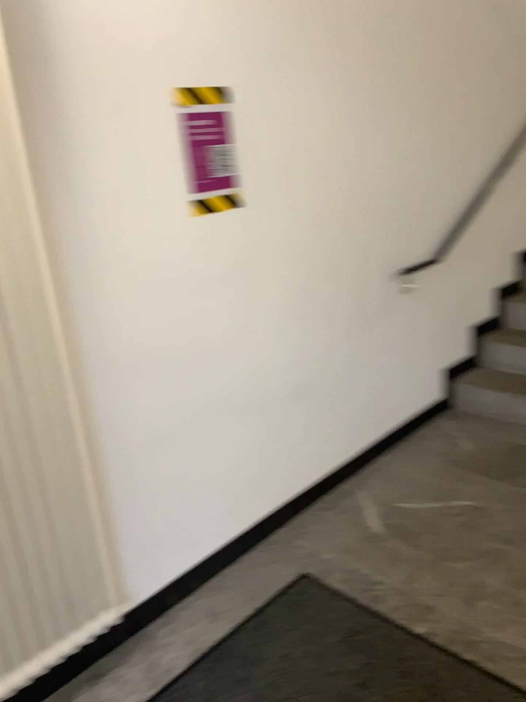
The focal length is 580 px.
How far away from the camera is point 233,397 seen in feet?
6.74

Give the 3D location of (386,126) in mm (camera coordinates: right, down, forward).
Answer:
(523, -911, 2432)

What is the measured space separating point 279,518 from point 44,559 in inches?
40.4

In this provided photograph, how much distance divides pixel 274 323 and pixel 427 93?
1352 mm

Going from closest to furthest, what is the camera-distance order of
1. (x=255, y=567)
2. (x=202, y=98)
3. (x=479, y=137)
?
(x=202, y=98)
(x=255, y=567)
(x=479, y=137)

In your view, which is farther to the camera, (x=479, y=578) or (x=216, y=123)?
(x=479, y=578)

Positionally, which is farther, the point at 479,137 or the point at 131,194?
the point at 479,137

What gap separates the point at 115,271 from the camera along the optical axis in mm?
1648

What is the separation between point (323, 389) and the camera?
2.40m

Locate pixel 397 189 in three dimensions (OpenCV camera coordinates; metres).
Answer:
(0.60, -0.68, 2.55)

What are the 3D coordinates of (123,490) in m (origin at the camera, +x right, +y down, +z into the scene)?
(-0.43, 0.45, 1.78)

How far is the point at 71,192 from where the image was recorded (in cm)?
151

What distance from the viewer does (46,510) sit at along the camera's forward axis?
152 centimetres

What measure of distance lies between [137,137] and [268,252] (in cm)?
63

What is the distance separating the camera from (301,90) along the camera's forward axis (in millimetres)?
2053

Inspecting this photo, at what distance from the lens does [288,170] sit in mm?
2070

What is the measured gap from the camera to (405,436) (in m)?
2.95

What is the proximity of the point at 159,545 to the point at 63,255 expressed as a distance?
99 centimetres

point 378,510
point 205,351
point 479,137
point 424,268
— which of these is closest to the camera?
point 205,351

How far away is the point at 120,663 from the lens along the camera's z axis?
1.75 metres

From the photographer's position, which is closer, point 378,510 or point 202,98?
point 202,98

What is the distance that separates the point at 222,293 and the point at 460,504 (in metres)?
1.33

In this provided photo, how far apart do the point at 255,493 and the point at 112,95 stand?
1445 mm
